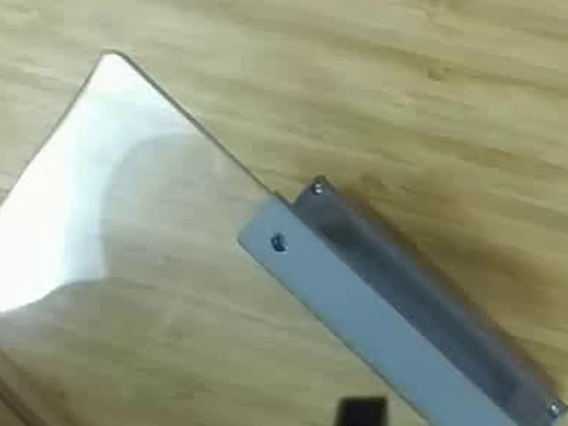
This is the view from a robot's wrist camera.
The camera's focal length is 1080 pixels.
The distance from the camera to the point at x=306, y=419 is 455 mm.
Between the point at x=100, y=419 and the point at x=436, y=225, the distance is 177 mm.
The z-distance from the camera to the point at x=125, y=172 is 475 mm.
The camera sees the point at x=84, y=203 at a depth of 484 mm.
